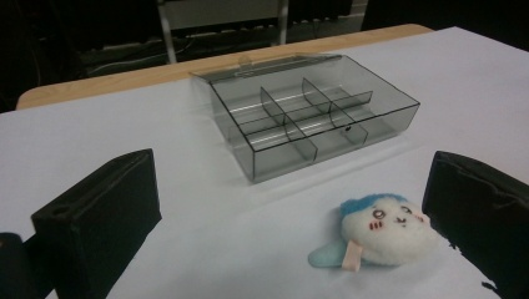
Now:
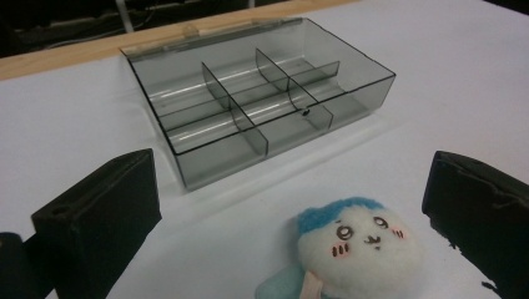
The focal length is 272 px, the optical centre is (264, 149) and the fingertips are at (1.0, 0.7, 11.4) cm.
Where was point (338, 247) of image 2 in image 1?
[374, 223]
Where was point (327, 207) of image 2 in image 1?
[364, 198]
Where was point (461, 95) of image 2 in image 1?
[477, 124]
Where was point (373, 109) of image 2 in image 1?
[400, 131]
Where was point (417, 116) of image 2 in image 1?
[437, 139]
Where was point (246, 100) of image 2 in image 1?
[295, 118]
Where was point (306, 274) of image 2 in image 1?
[349, 243]
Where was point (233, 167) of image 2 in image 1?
[288, 168]
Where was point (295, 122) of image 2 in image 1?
[338, 135]
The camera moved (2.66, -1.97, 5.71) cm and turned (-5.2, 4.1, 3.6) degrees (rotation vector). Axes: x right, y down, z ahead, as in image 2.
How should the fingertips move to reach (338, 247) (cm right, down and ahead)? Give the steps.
In image 1: (374, 223)
Lens distortion: small
Without the rotation = (374, 223) rotated by (5.2, -4.1, -3.6) degrees = (354, 189)
Shift in y = 189 - 247 = -58 px
Pixels from centre = 189 - 149 = 40 px
Depth = (focal length * move down - pixels from centre * move ahead) / shift = (272 * (-1.97) - 40 * 5.71) / (-58) = (-535.84 - 228.4) / (-58) = -764.24 / (-58) = 13.2 cm
Right of the camera = (x - centre x) * depth / focal length = (338 - 264) * 13.2 / 272 = 3.6 cm
Down from the camera = (y - centre y) * depth / focal length = (247 - 149) * 13.2 / 272 = 4.8 cm
From the fingertips = (right, down, depth) - fingertips = (3.6, 4.8, 13.2) - (1.0, 0.7, 11.4) = (2.6, 4.1, 1.8) cm
Would the fingertips close on that exact spot? no
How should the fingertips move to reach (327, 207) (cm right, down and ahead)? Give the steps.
In image 1: (364, 198)
Lens distortion: small
Without the rotation = (364, 198) rotated by (5.2, -4.1, -3.6) degrees = (343, 166)
Shift in y = 166 - 207 = -41 px
Pixels from centre = 166 - 149 = 17 px
Depth = (focal length * move down - pixels from centre * move ahead) / shift = (272 * (-1.97) - 17 * 5.71) / (-41) = (-535.84 - 97.07) / (-41) = -632.91 / (-41) = 15.4 cm
Right of the camera = (x - centre x) * depth / focal length = (327 - 264) * 15.4 / 272 = 3.6 cm
Down from the camera = (y - centre y) * depth / focal length = (207 - 149) * 15.4 / 272 = 3.3 cm
From the fingertips = (right, down, depth) - fingertips = (3.6, 3.3, 15.4) - (1.0, 0.7, 11.4) = (2.6, 2.6, 4.0) cm
Would the fingertips close on that exact spot? no
